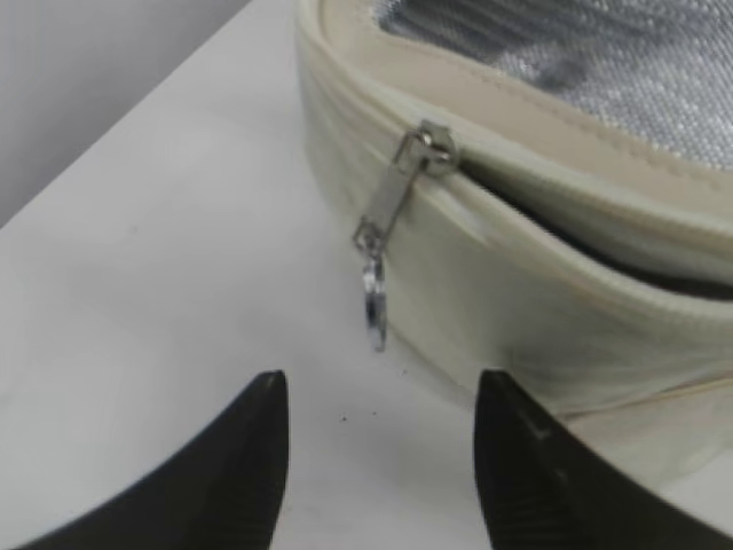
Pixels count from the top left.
How much is the distance from point <263, 135> to point <493, 243>, in cm? A rough figure will do. Tell me briefly.
=> Straight line: 26 centimetres.
How much is the distance from point <226, 449> to point <34, 158>, in cm? A rough figure will do. Tell me briefly.
=> Straight line: 40 centimetres.
How much is the distance from point <155, 411> to point <62, 330>, in cm? A rough figure will do. Tell me briefly.
=> Straight line: 8 centimetres.
Say whether point <488, 274> sits closer to the lens than point <263, 135> does. Answer yes or no.
=> yes
When you look at this picture and think about how far things are from the camera, which would you say is nearer, point <155, 411> or point <62, 330>? Tell me briefly.
=> That would be point <155, 411>.
Estimate the distance between the camera and point <34, 158>. Report lengths in cm. A rough figure will do. Tell me briefly.
=> Approximately 40 centimetres.
